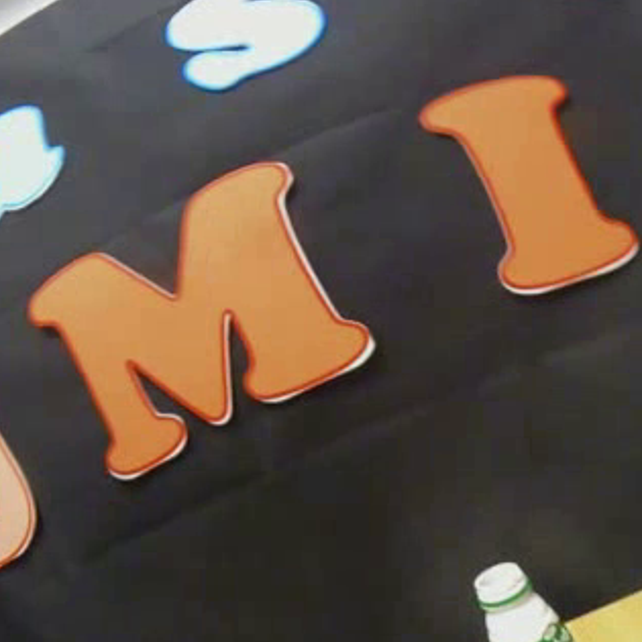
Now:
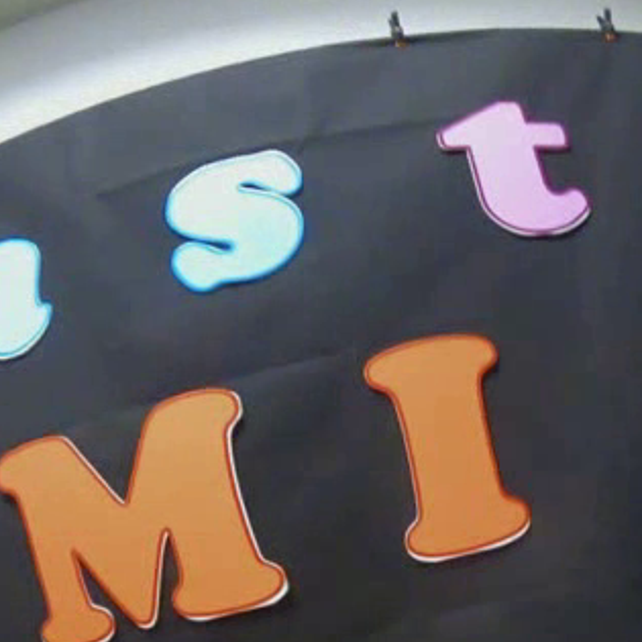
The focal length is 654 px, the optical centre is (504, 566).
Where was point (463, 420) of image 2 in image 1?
[542, 151]
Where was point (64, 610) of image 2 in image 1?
[127, 429]
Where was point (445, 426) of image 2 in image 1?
[522, 159]
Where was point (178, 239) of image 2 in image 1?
[187, 54]
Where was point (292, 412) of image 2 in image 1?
[347, 172]
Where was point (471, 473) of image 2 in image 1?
[562, 200]
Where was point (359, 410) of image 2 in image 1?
[420, 162]
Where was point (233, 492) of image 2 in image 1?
[295, 257]
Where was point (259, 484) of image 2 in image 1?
[323, 244]
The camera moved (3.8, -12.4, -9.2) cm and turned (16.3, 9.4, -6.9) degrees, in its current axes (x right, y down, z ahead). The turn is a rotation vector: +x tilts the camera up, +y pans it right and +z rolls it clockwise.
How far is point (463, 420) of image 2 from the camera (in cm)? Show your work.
Same point in image 1: (542, 151)
Lens distortion: too large to triangulate
Depth by eye ~ 82.8 cm
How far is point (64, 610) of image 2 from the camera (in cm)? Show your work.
Same point in image 1: (127, 429)
Lens distortion: too large to triangulate
Depth by eye ~ 73.7 cm
